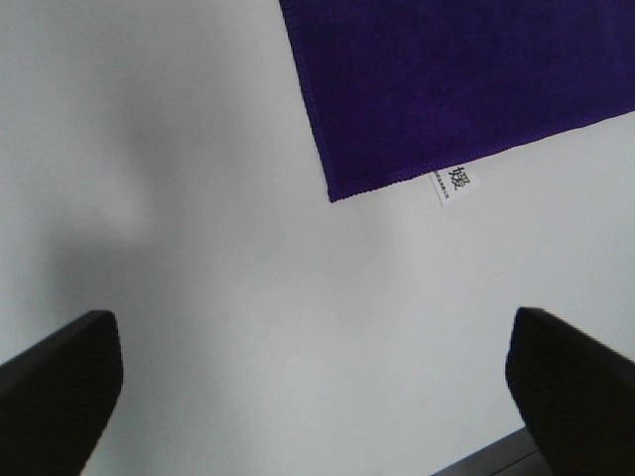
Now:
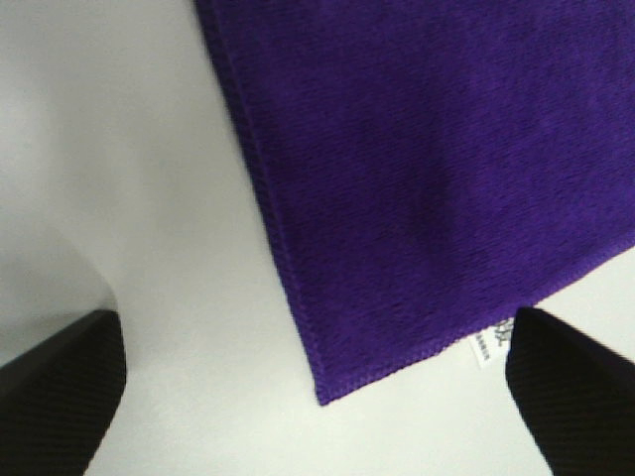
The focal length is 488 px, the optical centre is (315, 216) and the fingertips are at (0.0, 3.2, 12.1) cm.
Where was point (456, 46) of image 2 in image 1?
out of view
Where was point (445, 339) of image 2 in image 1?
[414, 169]
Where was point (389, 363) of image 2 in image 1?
[377, 180]
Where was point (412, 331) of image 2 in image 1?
[391, 160]
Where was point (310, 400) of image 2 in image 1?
[324, 196]
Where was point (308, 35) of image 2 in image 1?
out of view
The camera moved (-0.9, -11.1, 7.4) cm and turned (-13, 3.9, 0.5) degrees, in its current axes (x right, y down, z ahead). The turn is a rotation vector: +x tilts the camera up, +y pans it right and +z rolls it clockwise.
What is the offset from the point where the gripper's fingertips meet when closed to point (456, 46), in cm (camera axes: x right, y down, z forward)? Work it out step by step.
Same point in image 1: out of view, so can't triangulate
Depth ≈ 13.3 cm
Right of the camera = (x - centre x) * depth / focal length = (456 - 315) * 13.3 / 488 = 3.8 cm
Down from the camera = (y - centre y) * depth / focal length = (46 - 216) * 13.3 / 488 = -4.6 cm
Offset = (right, down, depth) - fingertips = (3.8, -4.6, 13.3) - (0.0, 3.2, 12.1) = (3.8, -7.8, 1.2) cm
Would closing now pinch that exact spot? no
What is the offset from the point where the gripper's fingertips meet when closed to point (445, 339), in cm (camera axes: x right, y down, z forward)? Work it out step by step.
Same point in image 1: (414, 169)
Lens distortion: small
With the camera's turn undone = (414, 169) rotated by (13, -3.9, -0.5) degrees = (383, 53)
Shift in y = 53 - 339 = -286 px
Pixels from centre = 53 - 216 = -163 px
Depth = (focal length * move down - pixels from centre * move ahead) / shift = (488 * (-11.1) - (-163) * 7.4) / (-286) = (-5416.8 - (-1206.2)) / (-286) = -4210.6 / (-286) = 14.7 cm
Right of the camera = (x - centre x) * depth / focal length = (445 - 315) * 14.7 / 488 = 3.9 cm
Down from the camera = (y - centre y) * depth / focal length = (339 - 216) * 14.7 / 488 = 3.7 cm
Offset = (right, down, depth) - fingertips = (3.9, 3.7, 14.7) - (0.0, 3.2, 12.1) = (3.9, 0.5, 2.6) cm
Would closing now pinch that exact spot? no
